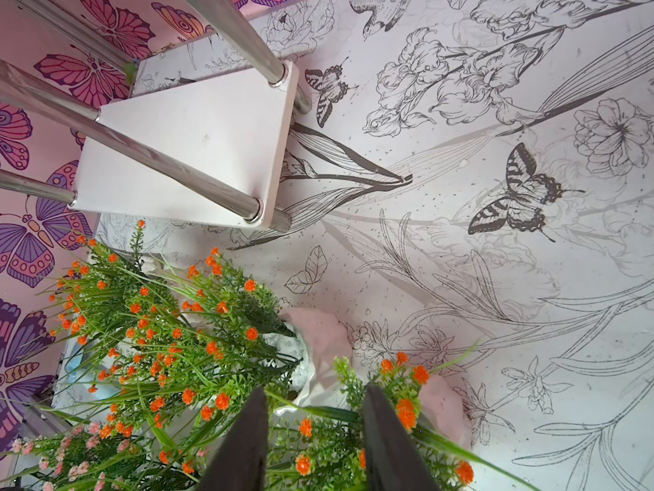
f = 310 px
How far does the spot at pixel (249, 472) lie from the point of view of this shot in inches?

From where the picture was taken, the spot at pixel (249, 472) is about 2.8 inches away.

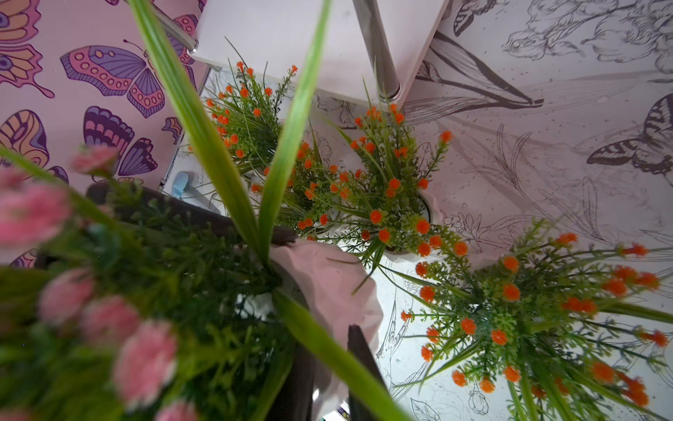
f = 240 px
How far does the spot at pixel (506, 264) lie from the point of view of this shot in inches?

From where the picture was taken, the spot at pixel (506, 264) is about 5.6 inches away.

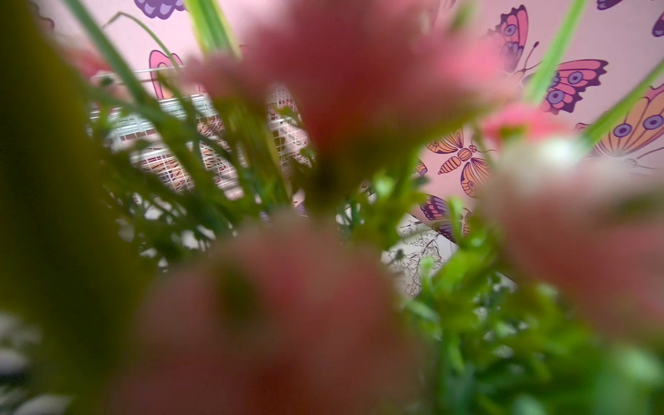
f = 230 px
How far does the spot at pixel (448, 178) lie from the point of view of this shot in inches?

From where the picture was taken, the spot at pixel (448, 178) is about 27.0 inches away.

